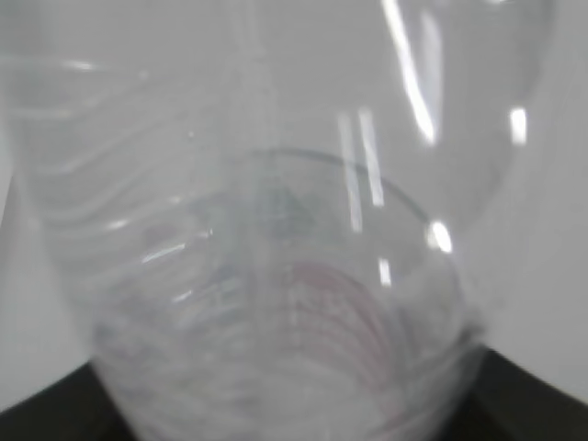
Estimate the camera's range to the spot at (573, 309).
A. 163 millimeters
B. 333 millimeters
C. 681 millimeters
B
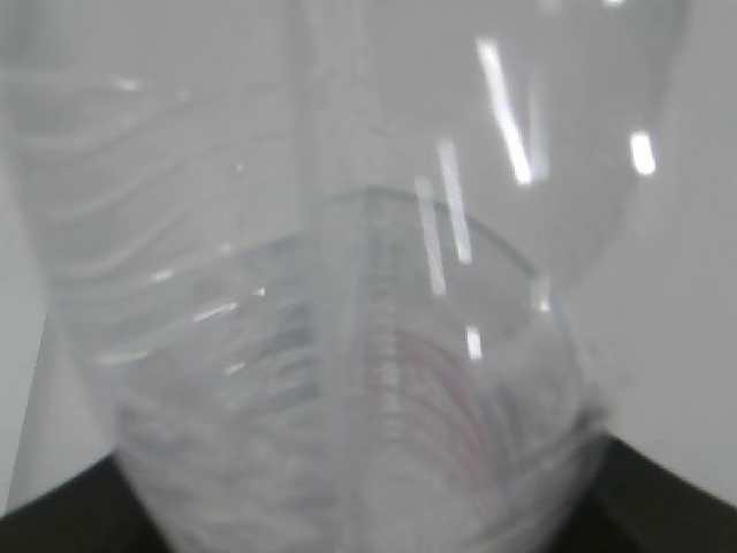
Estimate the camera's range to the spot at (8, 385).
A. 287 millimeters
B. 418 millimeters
B
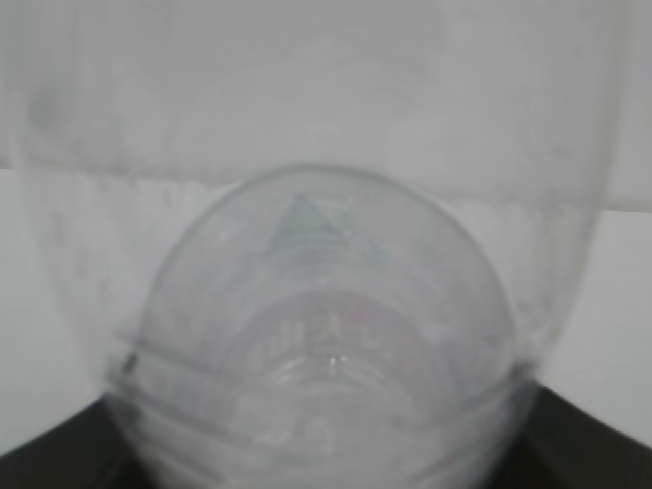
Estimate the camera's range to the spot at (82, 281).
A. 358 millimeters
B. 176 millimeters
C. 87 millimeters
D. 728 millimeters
A
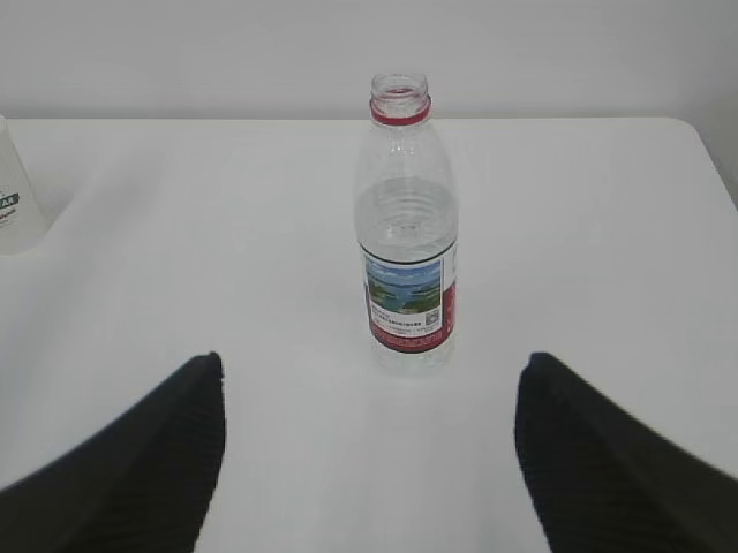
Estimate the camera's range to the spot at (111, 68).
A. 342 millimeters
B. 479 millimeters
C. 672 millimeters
C
